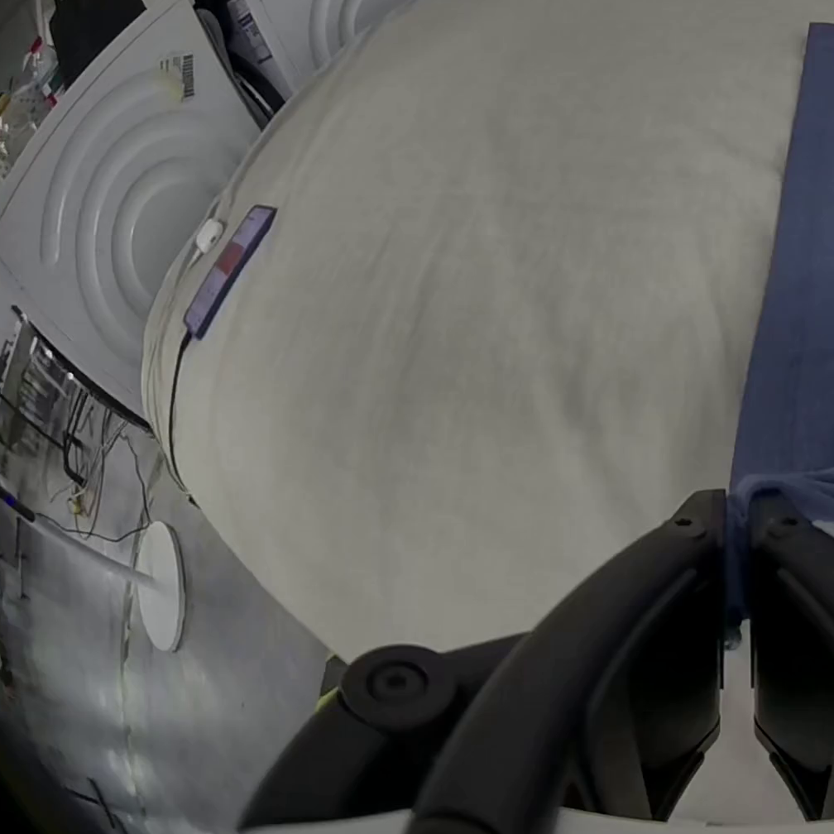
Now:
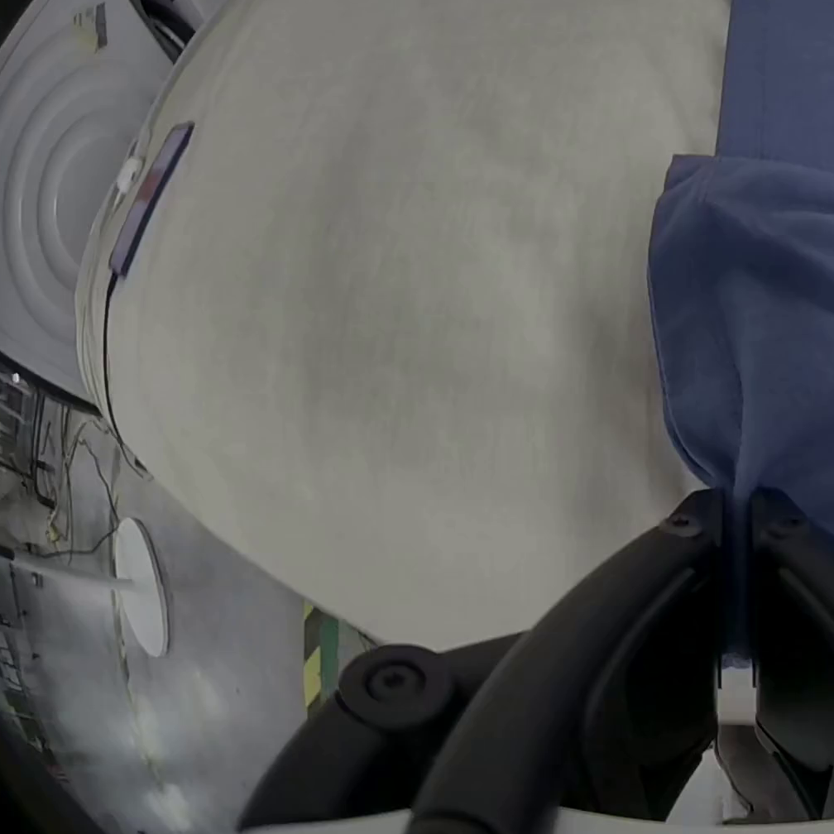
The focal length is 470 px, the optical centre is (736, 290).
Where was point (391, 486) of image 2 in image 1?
[456, 611]
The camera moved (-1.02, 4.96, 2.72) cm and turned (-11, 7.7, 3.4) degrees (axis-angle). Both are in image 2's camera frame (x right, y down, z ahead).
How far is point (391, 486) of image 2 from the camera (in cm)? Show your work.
Match in image 1: (456, 611)
Lens distortion: too large to triangulate
Depth by eye ≈ 13.8 cm
